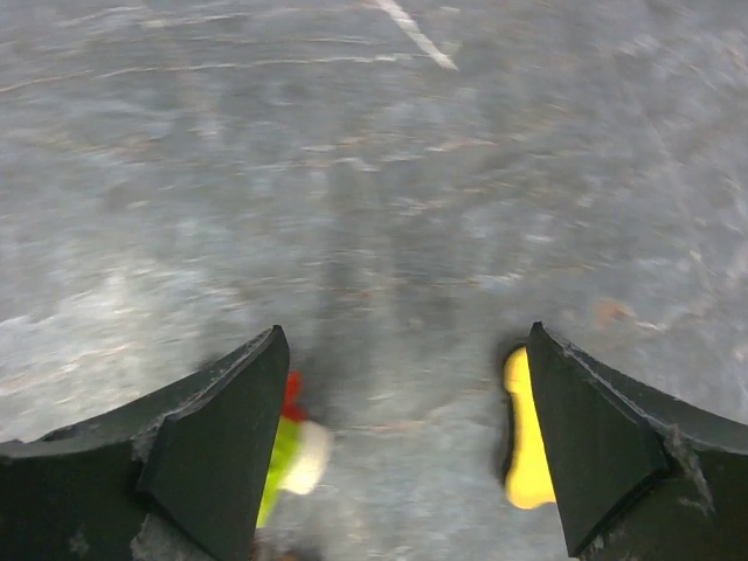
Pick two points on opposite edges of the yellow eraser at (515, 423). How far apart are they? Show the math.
Physical span ≈ 6.3 cm
Edges: (504, 365), (533, 507)
Apparent span = √((533 - 504)² + (507 - 365)²) = 145 px
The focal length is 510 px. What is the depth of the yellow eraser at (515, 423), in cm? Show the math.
Depth = focal length × physical span / apparent span = 510 × 6.3 / 145 = 22.2 cm
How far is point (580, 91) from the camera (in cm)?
22.8
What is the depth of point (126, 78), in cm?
19.0
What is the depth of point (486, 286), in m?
0.227
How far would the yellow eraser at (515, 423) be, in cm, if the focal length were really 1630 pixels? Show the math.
Depth = focal length × physical span / apparent span = 1630 × 6.3 / 145 = 70.8 cm
